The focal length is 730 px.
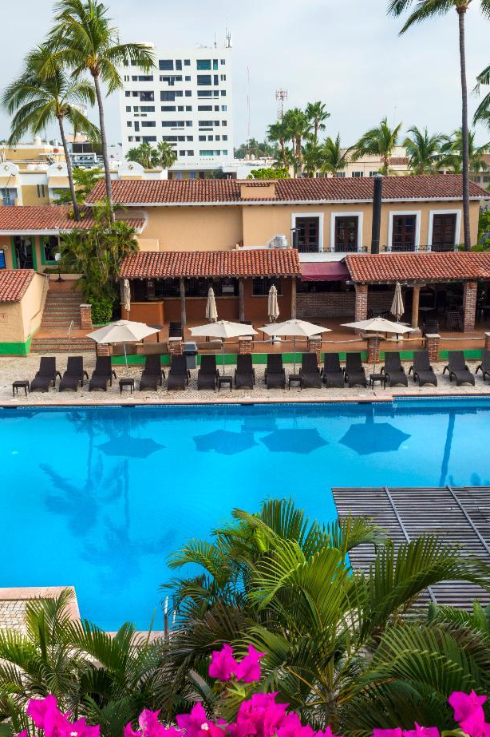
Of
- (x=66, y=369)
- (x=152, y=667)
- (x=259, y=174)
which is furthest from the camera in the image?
(x=259, y=174)

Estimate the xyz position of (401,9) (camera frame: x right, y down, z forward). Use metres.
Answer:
(6.17, -14.07, 29.50)

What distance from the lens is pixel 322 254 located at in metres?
30.8

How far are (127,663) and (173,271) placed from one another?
21236 mm

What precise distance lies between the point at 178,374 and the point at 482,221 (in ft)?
76.3

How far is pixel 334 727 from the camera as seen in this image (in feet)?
15.0

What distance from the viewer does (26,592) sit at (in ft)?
35.9

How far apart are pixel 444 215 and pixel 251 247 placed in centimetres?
850

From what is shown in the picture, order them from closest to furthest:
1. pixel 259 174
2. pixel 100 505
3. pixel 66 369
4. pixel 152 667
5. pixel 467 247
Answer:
1. pixel 152 667
2. pixel 100 505
3. pixel 66 369
4. pixel 467 247
5. pixel 259 174

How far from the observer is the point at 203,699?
16.4ft

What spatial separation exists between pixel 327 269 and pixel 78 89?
12995 millimetres

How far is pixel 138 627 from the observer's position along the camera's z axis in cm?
1058

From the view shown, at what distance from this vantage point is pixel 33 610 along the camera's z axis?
629cm

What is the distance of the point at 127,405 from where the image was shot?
2048cm

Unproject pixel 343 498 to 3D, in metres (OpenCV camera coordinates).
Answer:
(1.36, 1.79, 10.04)

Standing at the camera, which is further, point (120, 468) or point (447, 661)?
point (120, 468)

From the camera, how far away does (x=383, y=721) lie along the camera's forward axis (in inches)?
170

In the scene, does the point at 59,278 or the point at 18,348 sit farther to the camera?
the point at 59,278

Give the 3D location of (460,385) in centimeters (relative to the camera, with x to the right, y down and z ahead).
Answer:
(623, 49, 2126)

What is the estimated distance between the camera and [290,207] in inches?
1228

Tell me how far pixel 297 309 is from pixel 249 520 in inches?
962

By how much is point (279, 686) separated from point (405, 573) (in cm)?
133

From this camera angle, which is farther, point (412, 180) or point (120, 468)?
point (412, 180)
